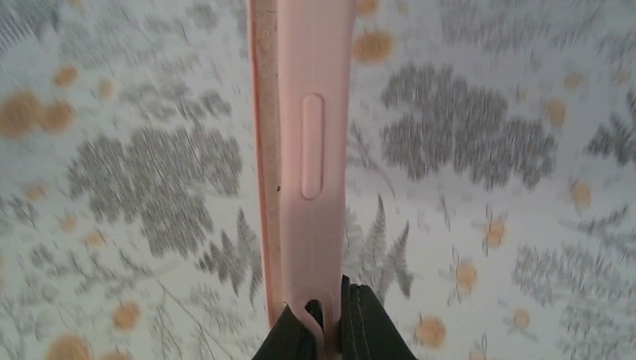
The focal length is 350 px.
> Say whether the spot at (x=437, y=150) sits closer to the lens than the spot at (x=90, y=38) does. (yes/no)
Yes
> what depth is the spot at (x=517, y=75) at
About 24.9 cm
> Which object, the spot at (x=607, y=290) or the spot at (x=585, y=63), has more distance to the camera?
The spot at (x=585, y=63)
